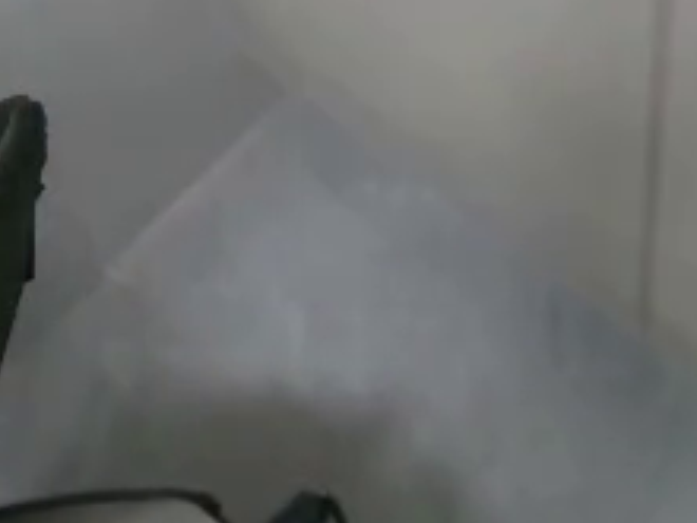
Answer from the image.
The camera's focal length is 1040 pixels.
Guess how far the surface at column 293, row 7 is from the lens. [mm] 736 mm
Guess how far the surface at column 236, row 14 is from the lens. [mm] 851 mm
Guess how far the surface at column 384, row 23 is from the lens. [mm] 634 mm
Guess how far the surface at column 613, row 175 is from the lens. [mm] 558 mm
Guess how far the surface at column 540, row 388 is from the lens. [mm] 845 mm
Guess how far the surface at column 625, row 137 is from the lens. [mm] 514 mm
